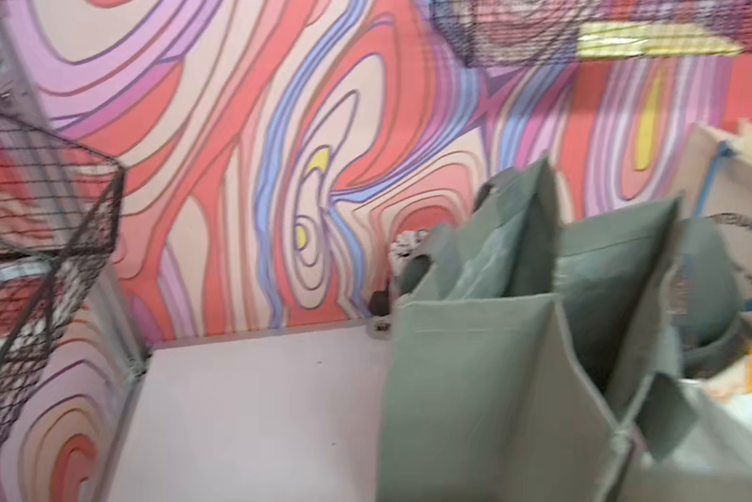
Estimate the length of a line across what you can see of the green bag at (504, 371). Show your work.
True size ≈ 13.9 cm
Edges: (395, 310), (632, 443)
Size in pixels = √((632 - 395)² + (443 - 310)²) = 272 px
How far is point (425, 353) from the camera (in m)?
0.311
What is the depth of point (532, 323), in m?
0.306
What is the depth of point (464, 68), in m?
0.579
